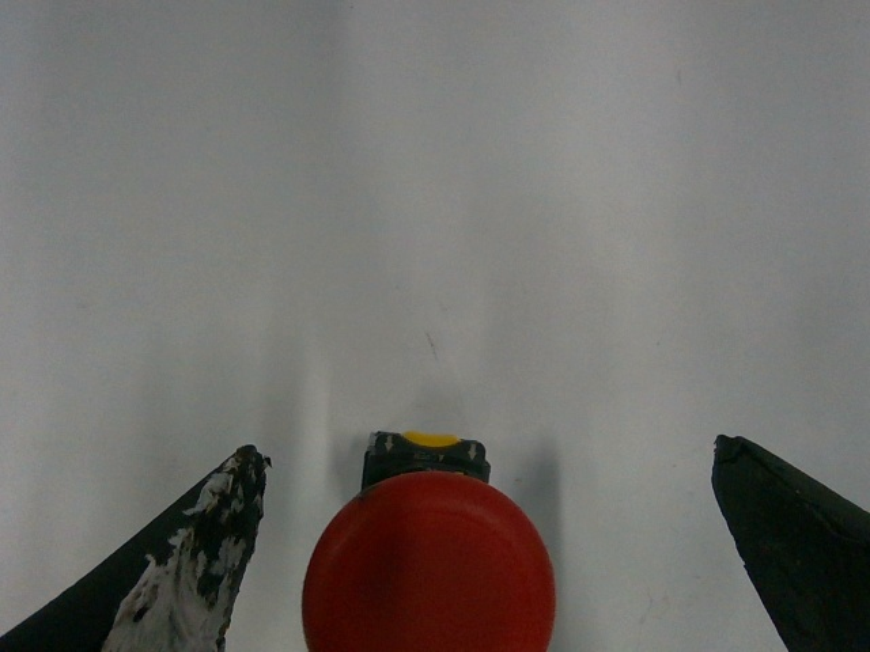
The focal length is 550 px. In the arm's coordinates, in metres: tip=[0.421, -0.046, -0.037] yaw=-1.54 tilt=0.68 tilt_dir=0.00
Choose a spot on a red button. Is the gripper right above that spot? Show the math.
Red button: pixel (428, 564)
Where the gripper would land: (481, 451)
Error right in the image ≈ -0.012 m
Error up in the image ≈ -0.014 m
Image right, in the arm's axes = (cos(yaw), sin(yaw)) = (cos(-1.54), sin(-1.54)) = (0.031, -1.000)
Image up, in the arm's axes = (-sin(yaw), cos(yaw)) = (1.000, 0.031)
Move = error right · image right + error up · image up = -0.012 · (0.031, -1.000) + (-0.014) · (1.000, 0.031) = (-0.014, 0.012) m
Target = tip + move = (0.421, -0.046) + (-0.014, 0.012) = (0.407, -0.034) m
Length of the move = √((-0.014)² + 0.012²) = 0.018 m
Lined up (within 0.02 m)? 0.018 < 0.02, so yes
